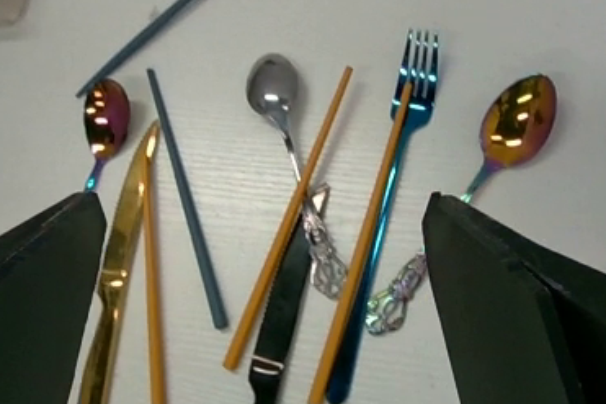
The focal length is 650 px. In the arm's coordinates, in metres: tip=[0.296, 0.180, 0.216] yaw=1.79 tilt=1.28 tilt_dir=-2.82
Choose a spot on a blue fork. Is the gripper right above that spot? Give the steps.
Blue fork: pixel (348, 350)
Going straight down, the gripper lands at: (397, 312)
Offset right in the picture ≈ -0.026 m
Offset up in the picture ≈ -0.018 m
Picture right, in the arm's axes = (cos(yaw), sin(yaw)) = (cos(1.79), sin(1.79)) = (-0.217, 0.976)
Picture up, in the arm's axes = (-sin(yaw), cos(yaw)) = (-0.976, -0.217)
Move = offset right * picture right + offset up * picture up = -0.026 * (-0.217, 0.976) + (-0.018) * (-0.976, -0.217) = (0.023, -0.021) m
Target = tip + move = (0.296, 0.180) + (0.023, -0.021) = (0.319, 0.159) m
Length of the move = sqrt(0.023^2 + (-0.021)^2) = 0.031 m
Lined up (within 0.02 m)? 0.031 >= 0.02, so no
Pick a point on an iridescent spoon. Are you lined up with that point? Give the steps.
Iridescent spoon: pixel (105, 118)
Going straight down, the gripper lands at: (397, 312)
Offset right in the picture ≈ -0.176 m
Offset up in the picture ≈ 0.128 m
Picture right, in the arm's axes = (cos(yaw), sin(yaw)) = (cos(1.79), sin(1.79)) = (-0.217, 0.976)
Picture up, in the arm's axes = (-sin(yaw), cos(yaw)) = (-0.976, -0.217)
Move = offset right * picture right + offset up * picture up = -0.176 * (-0.217, 0.976) + 0.128 * (-0.976, -0.217) = (-0.087, -0.200) m
Target = tip + move = (0.296, 0.180) + (-0.087, -0.200) = (0.209, -0.020) m
Length of the move = sqrt((-0.087)^2 + (-0.200)^2) = 0.218 m
Lined up (within 0.02 m)? 0.218 >= 0.02, so no
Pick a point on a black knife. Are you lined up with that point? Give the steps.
Black knife: pixel (263, 391)
Going straight down, the gripper lands at: (397, 312)
Offset right in the picture ≈ -0.073 m
Offset up in the picture ≈ -0.038 m
Picture right, in the arm's axes = (cos(yaw), sin(yaw)) = (cos(1.79), sin(1.79)) = (-0.217, 0.976)
Picture up, in the arm's axes = (-sin(yaw), cos(yaw)) = (-0.976, -0.217)
Move = offset right * picture right + offset up * picture up = -0.073 * (-0.217, 0.976) + (-0.038) * (-0.976, -0.217) = (0.053, -0.063) m
Target = tip + move = (0.296, 0.180) + (0.053, -0.063) = (0.349, 0.117) m
Length of the move = sqrt(0.053^2 + (-0.063)^2) = 0.082 m
Lined up (within 0.02 m)? 0.082 >= 0.02, so no
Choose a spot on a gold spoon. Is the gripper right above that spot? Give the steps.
Gold spoon: pixel (518, 121)
Going straight down, the gripper lands at: (397, 312)
Offset right in the picture ≈ 0.074 m
Offset up in the picture ≈ 0.092 m
Picture right, in the arm's axes = (cos(yaw), sin(yaw)) = (cos(1.79), sin(1.79)) = (-0.217, 0.976)
Picture up, in the arm's axes = (-sin(yaw), cos(yaw)) = (-0.976, -0.217)
Move = offset right * picture right + offset up * picture up = 0.074 * (-0.217, 0.976) + 0.092 * (-0.976, -0.217) = (-0.106, 0.052) m
Target = tip + move = (0.296, 0.180) + (-0.106, 0.052) = (0.190, 0.232) m
Length of the move = sqrt((-0.106)^2 + 0.052^2) = 0.118 m
Lined up (within 0.02 m)? 0.118 >= 0.02, so no
